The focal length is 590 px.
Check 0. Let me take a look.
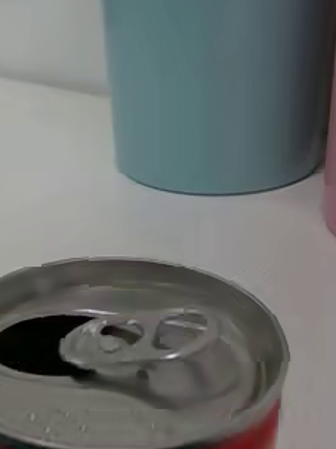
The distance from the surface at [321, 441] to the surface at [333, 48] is two hundred fifty millimetres.
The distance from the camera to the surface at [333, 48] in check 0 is three hundred sixty-nine millimetres.
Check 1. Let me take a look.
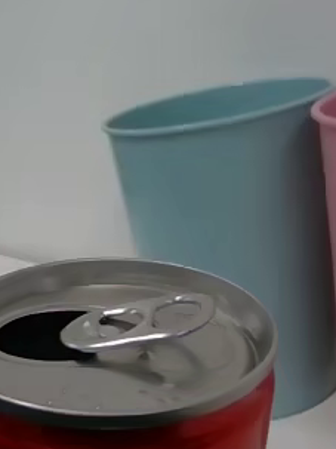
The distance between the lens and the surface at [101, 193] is six hundred seventy-two millimetres.
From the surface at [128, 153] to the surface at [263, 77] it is one hundred sixty-one millimetres.
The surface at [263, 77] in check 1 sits four hundred eighty-nine millimetres from the camera.
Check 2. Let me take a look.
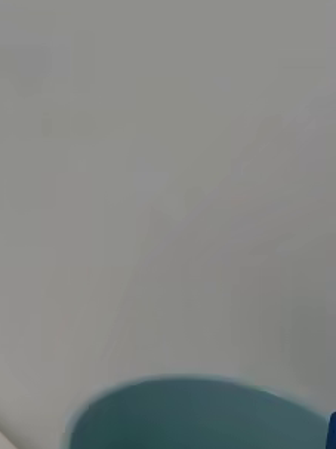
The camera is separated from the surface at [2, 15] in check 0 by six hundred seventy-two millimetres.
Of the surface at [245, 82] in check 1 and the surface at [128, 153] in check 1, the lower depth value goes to the surface at [128, 153] in check 1.
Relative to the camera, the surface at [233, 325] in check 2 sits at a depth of three hundred eighty-seven millimetres.
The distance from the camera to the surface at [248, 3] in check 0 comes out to three hundred thirty-two millimetres.
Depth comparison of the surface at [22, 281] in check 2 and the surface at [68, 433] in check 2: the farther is the surface at [22, 281] in check 2.
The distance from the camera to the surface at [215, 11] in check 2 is three hundred seventy-seven millimetres.
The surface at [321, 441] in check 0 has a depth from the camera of two hundred millimetres.
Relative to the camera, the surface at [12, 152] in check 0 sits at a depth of four hundred seventy-five millimetres.
